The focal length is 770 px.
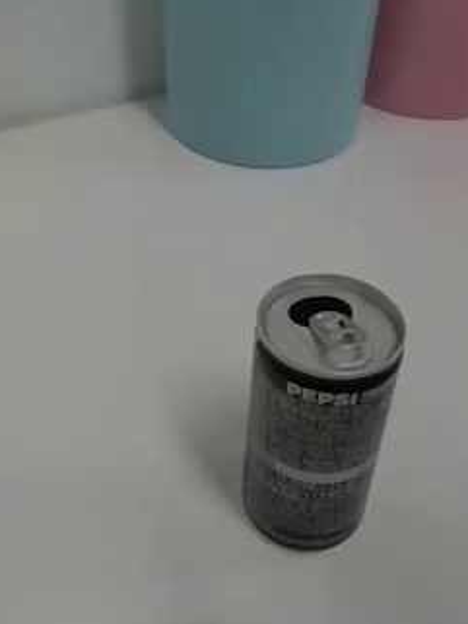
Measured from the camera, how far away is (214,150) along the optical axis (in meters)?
0.543

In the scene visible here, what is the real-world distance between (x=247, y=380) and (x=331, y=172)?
8.41 inches

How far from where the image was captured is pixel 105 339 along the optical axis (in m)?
0.407

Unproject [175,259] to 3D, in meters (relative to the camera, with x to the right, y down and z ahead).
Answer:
(-0.035, -0.032, 0.461)

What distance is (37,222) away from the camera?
48.5 centimetres

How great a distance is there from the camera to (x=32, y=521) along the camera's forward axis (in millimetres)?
324

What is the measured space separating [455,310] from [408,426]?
9.6 cm

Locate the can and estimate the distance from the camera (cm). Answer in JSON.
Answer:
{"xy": [325, 413], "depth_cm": 26.2}

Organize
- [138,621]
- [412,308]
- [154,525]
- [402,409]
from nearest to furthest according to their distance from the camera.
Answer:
1. [138,621]
2. [154,525]
3. [402,409]
4. [412,308]

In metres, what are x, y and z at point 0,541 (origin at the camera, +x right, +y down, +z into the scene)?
(-0.094, 0.091, 0.317)

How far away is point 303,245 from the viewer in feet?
1.558

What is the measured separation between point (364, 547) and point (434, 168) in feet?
1.055

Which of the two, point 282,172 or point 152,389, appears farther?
point 282,172

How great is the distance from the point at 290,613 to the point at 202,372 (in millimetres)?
131

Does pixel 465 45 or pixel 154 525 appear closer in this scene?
pixel 154 525

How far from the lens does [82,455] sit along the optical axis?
0.349 meters

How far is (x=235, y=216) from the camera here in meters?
0.497

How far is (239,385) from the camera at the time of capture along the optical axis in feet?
1.262
